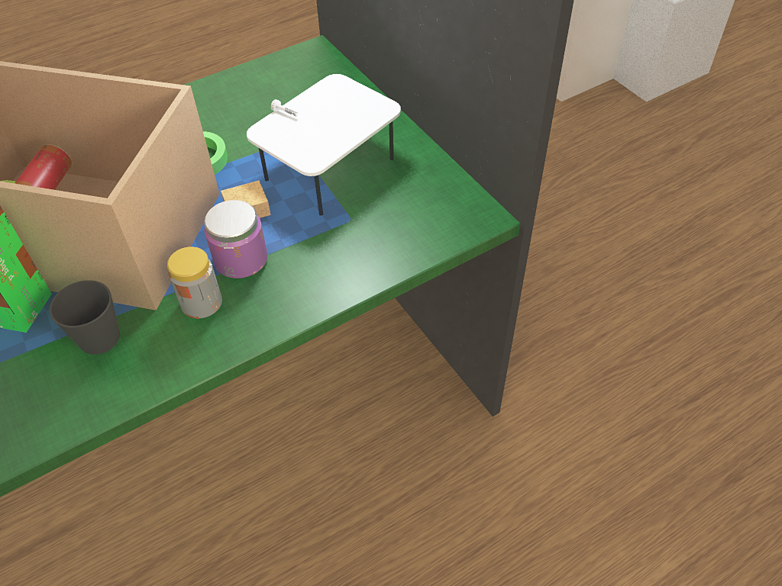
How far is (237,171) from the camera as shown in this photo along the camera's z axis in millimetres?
1331

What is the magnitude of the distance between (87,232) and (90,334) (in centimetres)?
14.1

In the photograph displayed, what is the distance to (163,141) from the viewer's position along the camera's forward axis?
1.070m

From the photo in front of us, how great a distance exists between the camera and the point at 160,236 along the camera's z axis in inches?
43.72

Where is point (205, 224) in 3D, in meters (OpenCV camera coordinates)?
(-0.274, -0.101, 1.114)

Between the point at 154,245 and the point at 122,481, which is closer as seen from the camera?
the point at 154,245

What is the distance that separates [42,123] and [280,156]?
16.25 inches

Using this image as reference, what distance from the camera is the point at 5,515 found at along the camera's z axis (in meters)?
1.582

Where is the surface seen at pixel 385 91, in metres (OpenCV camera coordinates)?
(-0.011, -0.390, 1.458)

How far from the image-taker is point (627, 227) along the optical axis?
207.2 centimetres

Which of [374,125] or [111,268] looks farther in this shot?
[374,125]

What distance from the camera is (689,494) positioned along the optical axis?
5.187ft

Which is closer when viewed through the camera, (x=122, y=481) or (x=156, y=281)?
(x=156, y=281)

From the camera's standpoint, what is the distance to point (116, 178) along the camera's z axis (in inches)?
51.56

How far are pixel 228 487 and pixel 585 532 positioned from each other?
2.464 ft

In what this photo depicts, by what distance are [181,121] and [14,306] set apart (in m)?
0.358

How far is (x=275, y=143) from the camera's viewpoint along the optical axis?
121.1 cm
